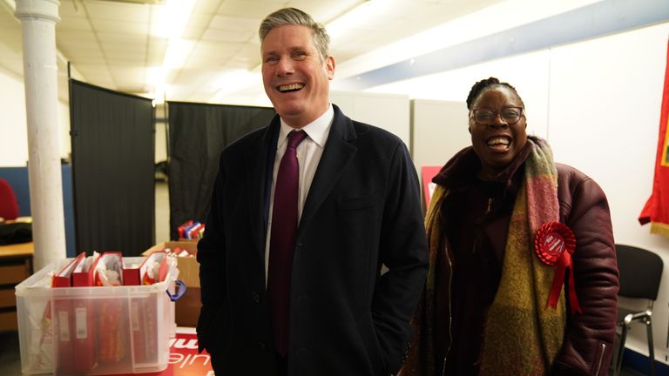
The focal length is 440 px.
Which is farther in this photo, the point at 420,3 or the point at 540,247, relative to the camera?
the point at 420,3

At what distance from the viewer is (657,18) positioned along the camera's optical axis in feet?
9.37

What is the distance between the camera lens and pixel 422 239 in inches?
45.7

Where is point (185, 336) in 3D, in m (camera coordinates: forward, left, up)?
(1.83, 0.62, -0.62)

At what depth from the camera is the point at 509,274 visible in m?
1.27

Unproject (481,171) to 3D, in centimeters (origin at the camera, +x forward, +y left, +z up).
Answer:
(146, -49, 5)

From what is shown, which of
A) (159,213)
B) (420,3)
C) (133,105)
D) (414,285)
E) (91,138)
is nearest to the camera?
(414,285)

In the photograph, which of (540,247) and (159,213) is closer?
(540,247)

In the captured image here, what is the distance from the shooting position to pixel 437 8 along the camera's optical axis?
470cm

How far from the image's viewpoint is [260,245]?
1095 millimetres

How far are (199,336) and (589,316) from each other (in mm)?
1100

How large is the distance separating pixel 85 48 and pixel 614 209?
7292 mm

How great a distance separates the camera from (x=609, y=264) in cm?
121

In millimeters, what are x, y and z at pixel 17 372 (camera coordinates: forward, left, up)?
(2984, 2170, -1262)

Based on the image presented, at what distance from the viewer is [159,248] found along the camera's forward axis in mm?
2430

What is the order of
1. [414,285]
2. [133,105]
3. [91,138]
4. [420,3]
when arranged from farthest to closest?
1. [420,3]
2. [133,105]
3. [91,138]
4. [414,285]

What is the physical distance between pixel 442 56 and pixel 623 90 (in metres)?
2.43

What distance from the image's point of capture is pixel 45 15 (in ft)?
7.41

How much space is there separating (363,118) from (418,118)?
0.43 m

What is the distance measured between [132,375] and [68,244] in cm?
287

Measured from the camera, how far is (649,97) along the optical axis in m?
2.92

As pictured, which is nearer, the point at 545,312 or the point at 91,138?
the point at 545,312

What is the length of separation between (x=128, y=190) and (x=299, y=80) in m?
2.31
